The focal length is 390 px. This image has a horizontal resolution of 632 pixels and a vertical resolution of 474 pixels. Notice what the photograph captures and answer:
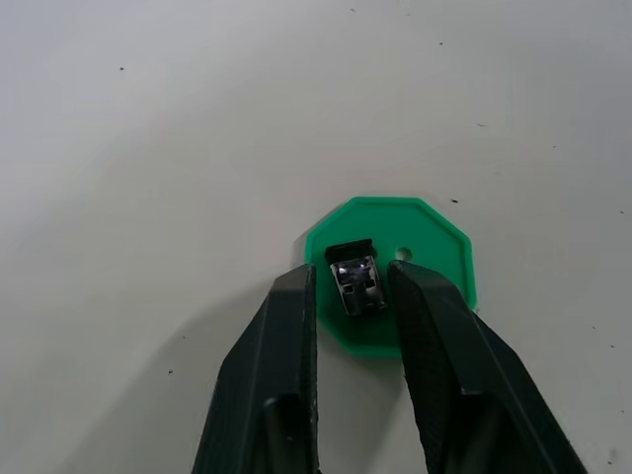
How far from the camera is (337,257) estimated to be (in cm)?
11.0

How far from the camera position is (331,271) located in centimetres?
10.9

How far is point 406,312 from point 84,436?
0.09 metres

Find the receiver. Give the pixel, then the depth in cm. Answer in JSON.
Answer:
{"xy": [355, 281], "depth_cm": 10.5}

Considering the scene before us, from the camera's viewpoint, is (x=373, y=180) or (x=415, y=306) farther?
(x=373, y=180)

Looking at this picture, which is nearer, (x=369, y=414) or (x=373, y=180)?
(x=369, y=414)

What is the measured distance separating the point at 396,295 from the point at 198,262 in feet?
0.20

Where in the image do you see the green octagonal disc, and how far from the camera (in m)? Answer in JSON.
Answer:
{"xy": [434, 248], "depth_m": 0.110}

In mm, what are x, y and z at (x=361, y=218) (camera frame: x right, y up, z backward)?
(14, 6, -118)

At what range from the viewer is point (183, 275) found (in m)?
0.12

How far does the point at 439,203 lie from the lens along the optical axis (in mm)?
120

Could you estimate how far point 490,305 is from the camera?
102 mm

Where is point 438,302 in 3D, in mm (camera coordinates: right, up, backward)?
(23, -12, -73)

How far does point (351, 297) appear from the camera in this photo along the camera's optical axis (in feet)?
0.34

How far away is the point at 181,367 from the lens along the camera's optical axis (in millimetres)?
104

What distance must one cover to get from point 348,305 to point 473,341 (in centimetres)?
4.1

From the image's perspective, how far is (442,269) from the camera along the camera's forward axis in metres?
0.11

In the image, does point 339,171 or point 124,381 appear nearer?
point 124,381

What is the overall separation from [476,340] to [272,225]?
73mm
